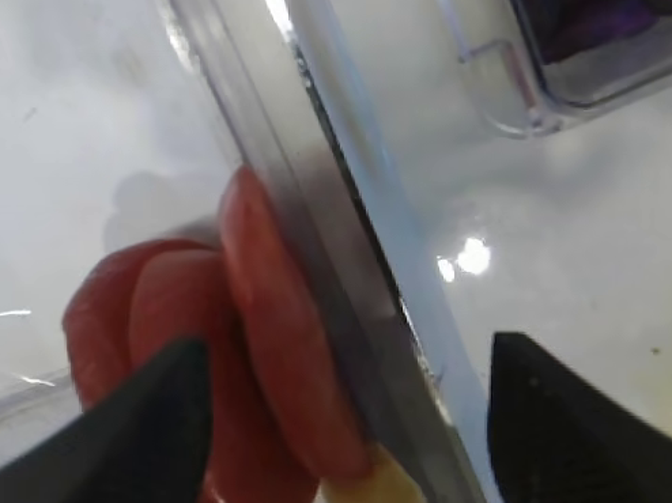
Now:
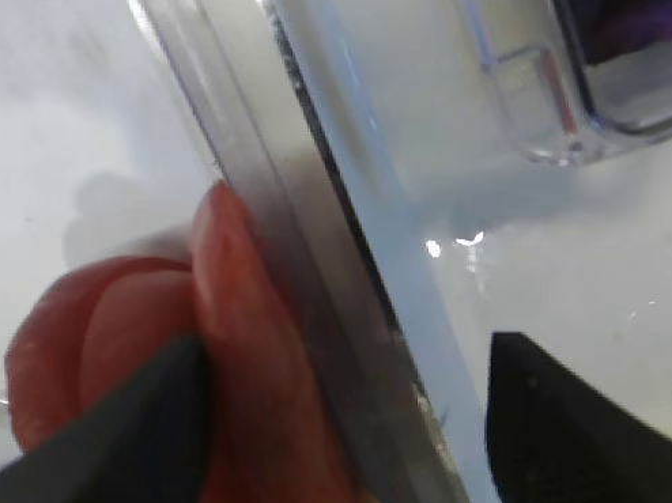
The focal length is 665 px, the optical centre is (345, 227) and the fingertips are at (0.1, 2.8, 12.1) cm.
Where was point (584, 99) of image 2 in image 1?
[539, 81]
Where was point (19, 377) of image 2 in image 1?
[78, 331]
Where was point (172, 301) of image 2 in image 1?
[205, 267]
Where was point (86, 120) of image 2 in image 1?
[124, 125]
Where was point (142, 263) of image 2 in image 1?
[175, 243]
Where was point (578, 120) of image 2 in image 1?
[538, 100]
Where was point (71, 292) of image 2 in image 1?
[116, 266]
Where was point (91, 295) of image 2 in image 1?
[136, 266]
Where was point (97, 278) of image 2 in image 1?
[138, 254]
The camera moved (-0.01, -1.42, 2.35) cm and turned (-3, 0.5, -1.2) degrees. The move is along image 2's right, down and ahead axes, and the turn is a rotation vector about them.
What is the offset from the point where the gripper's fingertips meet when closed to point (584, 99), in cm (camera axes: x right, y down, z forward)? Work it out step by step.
In image 1: (539, 81)
Lens distortion: small
Corrected for the turn = (539, 81) rotated by (3, -0.5, 1.2) degrees = (539, 49)
Disparity in y = 49 - 99 = -50 px
Pixels from centre = 49 - 227 = -178 px
Depth = (focal length * move down - pixels from centre * move ahead) / disparity = (665 * (-1.42) - (-178) * 2.35) / (-50) = (-944.3 - (-418.3)) / (-50) = -526 / (-50) = 10.5 cm
Right of the camera = (x - centre x) * depth / focal length = (584 - 345) * 10.5 / 665 = 3.8 cm
Down from the camera = (y - centre y) * depth / focal length = (99 - 227) * 10.5 / 665 = -2.0 cm
From the fingertips = (right, down, depth) - fingertips = (3.8, -2.0, 10.5) - (0.1, 2.8, 12.1) = (3.7, -4.8, -1.6) cm
Between the fingers? no
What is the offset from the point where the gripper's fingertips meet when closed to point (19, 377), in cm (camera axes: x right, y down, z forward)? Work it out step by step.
In image 1: (78, 331)
Lens distortion: small
Corrected for the turn = (78, 331) rotated by (3, -0.5, 1.2) degrees = (71, 290)
Disparity in y = 290 - 377 = -87 px
Pixels from centre = 290 - 227 = 63 px
Depth = (focal length * move down - pixels from centre * move ahead) / disparity = (665 * (-1.42) - 63 * 2.35) / (-87) = (-944.3 - 148.05) / (-87) = -1092.35 / (-87) = 12.6 cm
Right of the camera = (x - centre x) * depth / focal length = (19 - 345) * 12.6 / 665 = -6.2 cm
Down from the camera = (y - centre y) * depth / focal length = (377 - 227) * 12.6 / 665 = 2.8 cm
From the fingertips = (right, down, depth) - fingertips = (-6.2, 2.8, 12.6) - (0.1, 2.8, 12.1) = (-6.3, 0.0, 0.5) cm
Between the fingers? no
